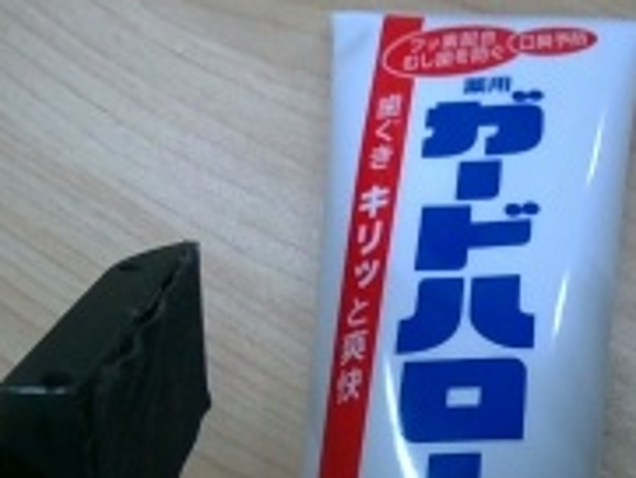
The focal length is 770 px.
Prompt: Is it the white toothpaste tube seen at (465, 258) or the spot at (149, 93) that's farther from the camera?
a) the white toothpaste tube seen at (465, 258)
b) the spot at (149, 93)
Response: b

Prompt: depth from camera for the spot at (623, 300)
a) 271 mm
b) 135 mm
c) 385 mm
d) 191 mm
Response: b

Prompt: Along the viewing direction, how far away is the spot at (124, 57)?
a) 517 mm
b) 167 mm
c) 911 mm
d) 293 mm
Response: b

